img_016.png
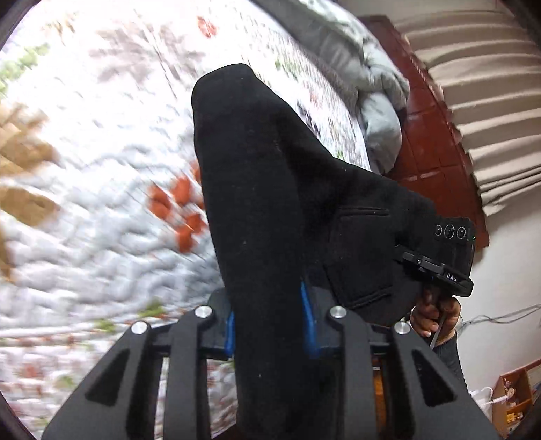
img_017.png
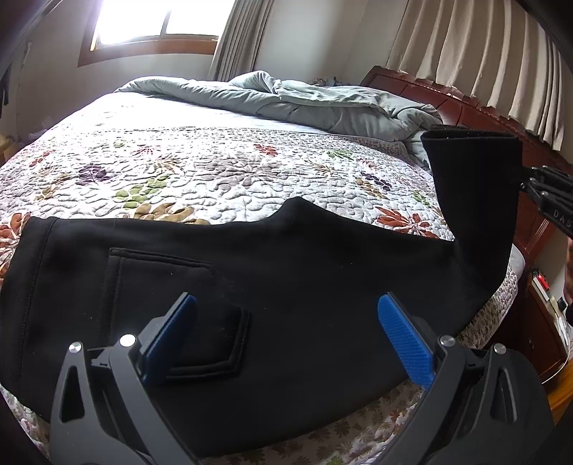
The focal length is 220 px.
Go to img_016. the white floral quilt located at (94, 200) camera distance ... 11.1 cm.
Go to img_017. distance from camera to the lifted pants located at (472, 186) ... 17.3 cm.
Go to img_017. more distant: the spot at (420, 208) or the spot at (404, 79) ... The spot at (404, 79).
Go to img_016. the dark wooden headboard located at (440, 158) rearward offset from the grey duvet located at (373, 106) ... 15.4 cm.
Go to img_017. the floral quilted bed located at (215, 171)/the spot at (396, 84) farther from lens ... The spot at (396, 84).
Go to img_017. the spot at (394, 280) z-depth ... 23.6 cm.
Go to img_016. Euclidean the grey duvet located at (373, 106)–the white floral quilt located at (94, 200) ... 93.3 cm.
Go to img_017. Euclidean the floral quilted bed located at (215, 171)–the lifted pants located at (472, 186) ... 36.7 cm.
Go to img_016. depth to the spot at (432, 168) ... 89.6 cm.
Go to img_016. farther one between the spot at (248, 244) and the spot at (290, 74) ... The spot at (290, 74).
